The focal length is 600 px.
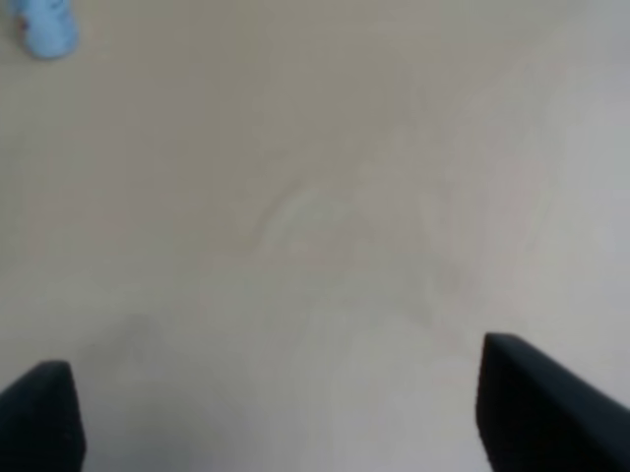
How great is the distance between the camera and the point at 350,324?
0.407 m

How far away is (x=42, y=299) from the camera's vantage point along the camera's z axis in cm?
41.9

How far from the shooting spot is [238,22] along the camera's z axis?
0.565m

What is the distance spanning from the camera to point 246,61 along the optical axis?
1.764 feet

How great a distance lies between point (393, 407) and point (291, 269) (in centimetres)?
11.8

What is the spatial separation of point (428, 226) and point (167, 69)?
0.889ft

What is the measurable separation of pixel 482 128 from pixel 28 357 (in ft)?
1.235

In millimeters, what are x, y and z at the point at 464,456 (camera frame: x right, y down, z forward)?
(85, 124, 361)

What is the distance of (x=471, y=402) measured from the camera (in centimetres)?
37.8

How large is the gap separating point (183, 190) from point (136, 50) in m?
0.167

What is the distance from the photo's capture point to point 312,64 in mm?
535

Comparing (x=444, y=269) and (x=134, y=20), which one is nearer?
(x=444, y=269)

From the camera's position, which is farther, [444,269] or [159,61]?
[159,61]

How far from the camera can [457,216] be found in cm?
45.0

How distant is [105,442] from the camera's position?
1.209ft

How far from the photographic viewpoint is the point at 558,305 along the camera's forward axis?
41.2cm

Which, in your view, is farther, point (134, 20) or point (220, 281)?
point (134, 20)

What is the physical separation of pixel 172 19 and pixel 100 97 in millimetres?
111

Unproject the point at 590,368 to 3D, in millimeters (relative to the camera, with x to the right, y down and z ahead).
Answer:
(172, 76, 389)

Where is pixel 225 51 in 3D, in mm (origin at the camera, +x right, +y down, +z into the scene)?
(-85, -177, 545)

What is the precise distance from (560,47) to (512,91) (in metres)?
0.073
